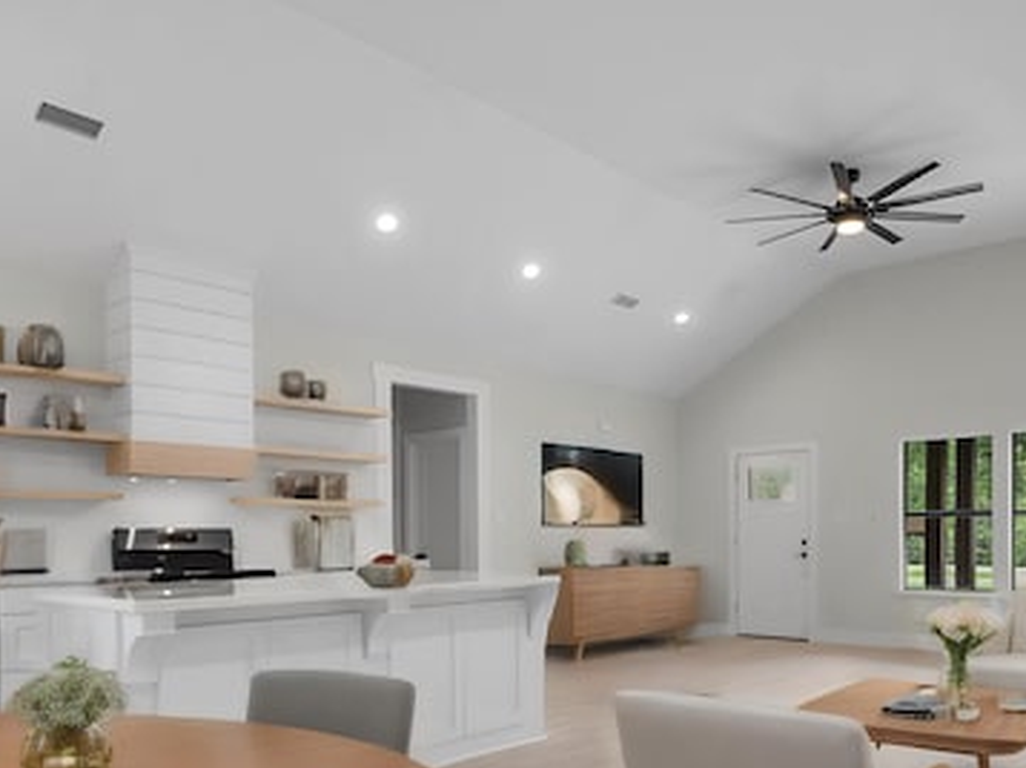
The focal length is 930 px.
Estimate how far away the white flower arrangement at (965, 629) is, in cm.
387.1
